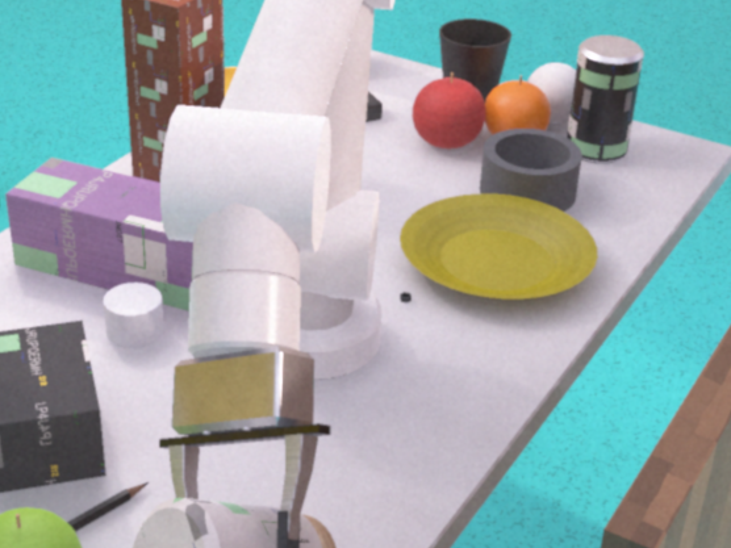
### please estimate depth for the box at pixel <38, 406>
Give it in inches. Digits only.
36.6

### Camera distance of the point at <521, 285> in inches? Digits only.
46.9

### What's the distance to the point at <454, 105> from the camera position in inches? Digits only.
53.8

